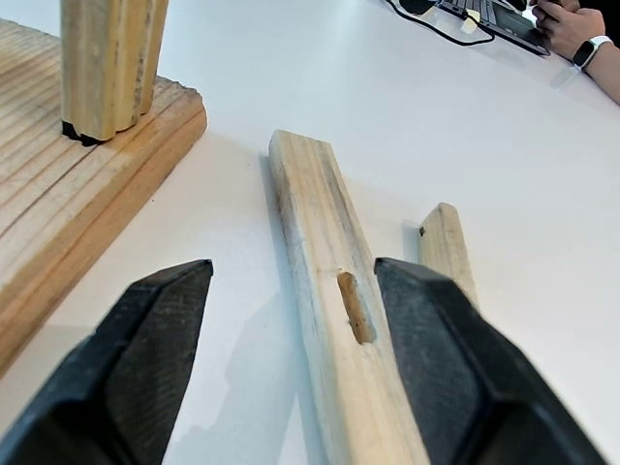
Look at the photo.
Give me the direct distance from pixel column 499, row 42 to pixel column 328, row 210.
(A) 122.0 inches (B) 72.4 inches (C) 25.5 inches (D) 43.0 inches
C
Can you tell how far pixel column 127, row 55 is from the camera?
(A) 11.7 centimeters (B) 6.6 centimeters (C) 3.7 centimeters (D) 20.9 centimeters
A
